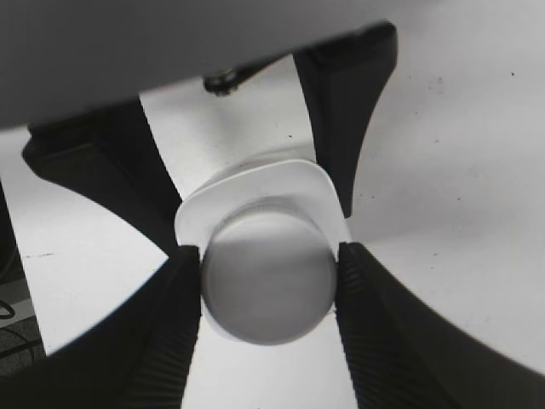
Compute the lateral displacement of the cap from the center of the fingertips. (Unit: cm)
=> 0.1 centimetres to the left
